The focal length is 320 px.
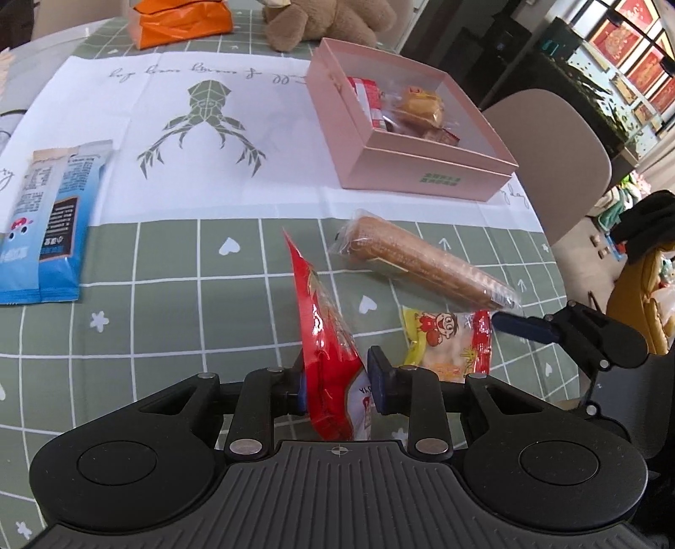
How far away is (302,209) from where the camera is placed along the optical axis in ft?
0.830

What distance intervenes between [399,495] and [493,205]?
0.386 meters

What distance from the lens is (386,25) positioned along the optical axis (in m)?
0.409

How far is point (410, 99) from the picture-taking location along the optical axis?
12.91 inches

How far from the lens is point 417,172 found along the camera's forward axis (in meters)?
0.278

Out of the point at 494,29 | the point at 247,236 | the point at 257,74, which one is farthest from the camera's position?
the point at 494,29

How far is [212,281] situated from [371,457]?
0.174 meters

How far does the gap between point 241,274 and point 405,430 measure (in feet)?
0.514

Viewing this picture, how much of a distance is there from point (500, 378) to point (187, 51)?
53.9 cm

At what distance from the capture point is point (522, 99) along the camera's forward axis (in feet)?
2.177

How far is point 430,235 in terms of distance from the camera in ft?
0.951

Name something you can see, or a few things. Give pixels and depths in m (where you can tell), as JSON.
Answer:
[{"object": "white printed cloth", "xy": [202, 139], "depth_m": 0.253}, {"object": "blue packet", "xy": [46, 220]}, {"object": "red snack pouch", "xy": [327, 338]}, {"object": "plush toy", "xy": [320, 18], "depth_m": 0.364}, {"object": "orange bag", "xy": [182, 18]}]

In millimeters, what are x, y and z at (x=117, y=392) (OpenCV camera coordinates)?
(-133, 69, 149)

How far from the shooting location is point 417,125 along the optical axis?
0.334 meters

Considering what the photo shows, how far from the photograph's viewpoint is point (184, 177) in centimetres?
22.9

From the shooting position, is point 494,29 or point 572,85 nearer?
point 572,85

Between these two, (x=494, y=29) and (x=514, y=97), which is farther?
(x=494, y=29)

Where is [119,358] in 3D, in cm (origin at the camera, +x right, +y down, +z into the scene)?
(-13.5, 4.9, 15.8)
